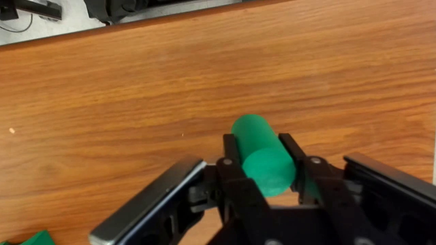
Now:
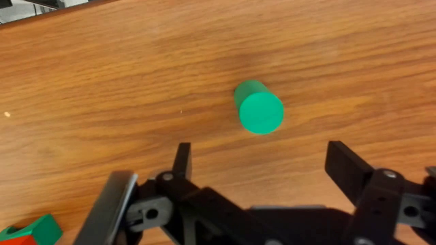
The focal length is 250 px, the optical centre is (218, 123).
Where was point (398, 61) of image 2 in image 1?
[383, 96]
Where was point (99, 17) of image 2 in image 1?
[110, 44]
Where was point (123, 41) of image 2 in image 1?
[131, 66]
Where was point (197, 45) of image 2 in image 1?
[201, 73]
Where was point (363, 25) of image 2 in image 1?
[353, 63]
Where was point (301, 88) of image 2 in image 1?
[296, 117]
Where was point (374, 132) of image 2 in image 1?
hidden
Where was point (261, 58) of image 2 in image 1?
[260, 88]
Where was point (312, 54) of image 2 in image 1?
[307, 87]
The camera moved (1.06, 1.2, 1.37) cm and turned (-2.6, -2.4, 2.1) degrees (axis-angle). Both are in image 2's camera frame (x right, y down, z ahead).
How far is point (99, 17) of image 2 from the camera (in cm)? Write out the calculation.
Same point in image 1: (110, 44)
Lens distortion: small
With the camera's turn undone = (110, 44) rotated by (2.6, 2.4, -2.1) degrees = (118, 37)
Shift in y = 37 - 17 = 20 px
Pixels from centre = 37 - 123 = -86 px
Depth = (focal length * move down - pixels from centre * move ahead) / shift = (250 * 1.2 - (-86) * 1.37) / 20 = (300 - (-117.82)) / 20 = 417.82 / 20 = 20.9 cm
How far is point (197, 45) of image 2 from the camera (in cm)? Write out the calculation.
Same point in image 1: (201, 73)
Lens distortion: small
With the camera's turn undone = (201, 73) rotated by (2.6, 2.4, -2.1) degrees = (209, 62)
Shift in y = 62 - 45 = 17 px
Pixels from centre = 62 - 123 = -61 px
Depth = (focal length * move down - pixels from centre * move ahead) / shift = (250 * 1.2 - (-61) * 1.37) / 17 = (300 - (-83.57)) / 17 = 383.57 / 17 = 22.6 cm
